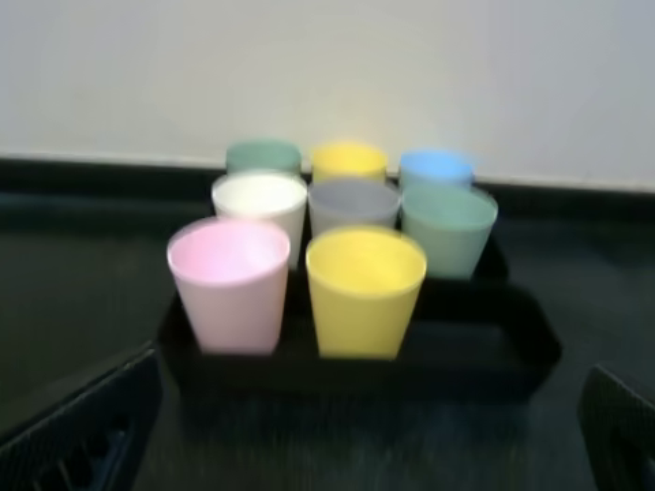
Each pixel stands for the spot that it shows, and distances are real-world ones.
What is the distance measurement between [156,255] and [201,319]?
17.0cm

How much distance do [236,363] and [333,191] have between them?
174 mm

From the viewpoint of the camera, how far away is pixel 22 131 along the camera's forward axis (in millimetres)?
477

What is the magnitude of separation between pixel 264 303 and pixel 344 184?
0.487 ft

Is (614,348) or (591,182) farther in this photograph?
(591,182)

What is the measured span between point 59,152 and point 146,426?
48.7cm

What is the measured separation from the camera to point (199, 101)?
45.5cm

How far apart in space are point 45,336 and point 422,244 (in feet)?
0.94

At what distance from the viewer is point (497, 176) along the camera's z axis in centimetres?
48.4

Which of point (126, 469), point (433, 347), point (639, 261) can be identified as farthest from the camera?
point (639, 261)

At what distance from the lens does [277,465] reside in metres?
0.25

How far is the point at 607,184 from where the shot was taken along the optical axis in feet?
1.59

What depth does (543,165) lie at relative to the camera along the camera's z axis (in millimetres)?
476

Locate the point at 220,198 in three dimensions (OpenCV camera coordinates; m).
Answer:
(-0.086, -0.038, 0.363)

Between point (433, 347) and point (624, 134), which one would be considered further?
point (624, 134)

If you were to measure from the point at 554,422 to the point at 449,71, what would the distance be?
32.7 cm

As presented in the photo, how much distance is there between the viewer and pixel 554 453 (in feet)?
0.84

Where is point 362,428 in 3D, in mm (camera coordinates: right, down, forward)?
(22, 113, 270)

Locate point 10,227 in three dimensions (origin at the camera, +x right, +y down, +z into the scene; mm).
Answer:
(-315, -18, 451)

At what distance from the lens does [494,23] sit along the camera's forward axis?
1.346 ft

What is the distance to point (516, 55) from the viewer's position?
42.2cm

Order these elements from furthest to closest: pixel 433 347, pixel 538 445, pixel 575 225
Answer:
pixel 575 225 → pixel 433 347 → pixel 538 445

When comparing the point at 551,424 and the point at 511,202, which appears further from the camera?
the point at 511,202
